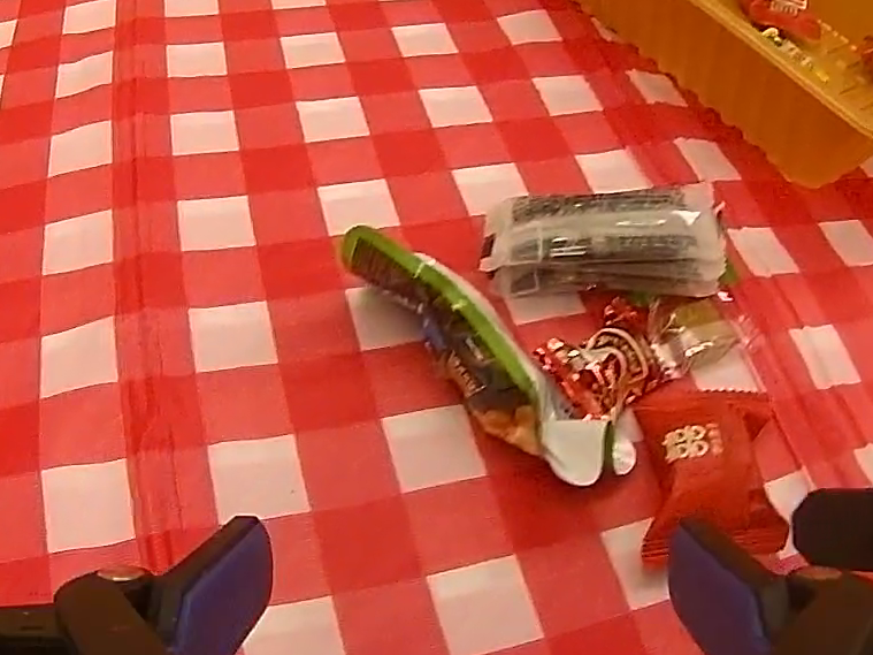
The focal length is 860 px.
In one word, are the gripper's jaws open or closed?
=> Open
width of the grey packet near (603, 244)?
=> 3.7 cm
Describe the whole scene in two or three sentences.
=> A small pile of wrapped snacks and candies, including a green-edged packet, a clear packet with dark print and shiny red wrappers, lies on a red and white checkered cloth. Two gripper fingers with blue inner faces reach in from the bottom of the view. Part of an orange-yellow container holding more items is visible in the top right corner.
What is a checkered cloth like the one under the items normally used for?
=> Covering a table
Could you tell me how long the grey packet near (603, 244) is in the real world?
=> 8.8 cm
